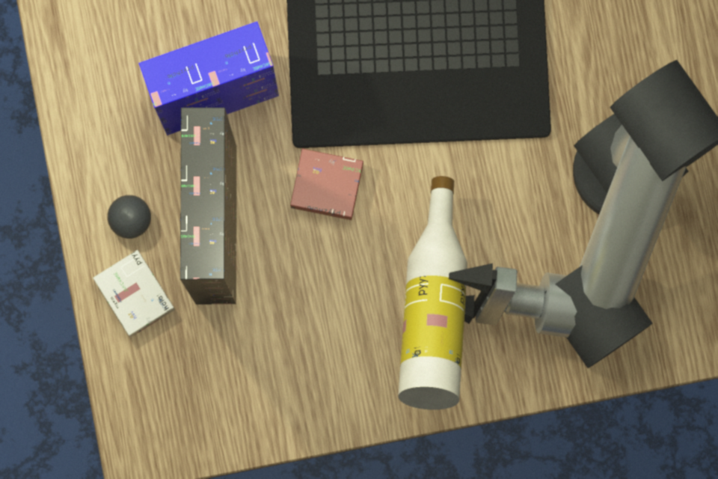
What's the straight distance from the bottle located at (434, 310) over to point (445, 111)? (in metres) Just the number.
0.31
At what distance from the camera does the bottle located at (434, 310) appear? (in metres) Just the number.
3.28
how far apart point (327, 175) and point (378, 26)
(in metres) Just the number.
0.21
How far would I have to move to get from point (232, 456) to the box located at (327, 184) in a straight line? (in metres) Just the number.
0.37
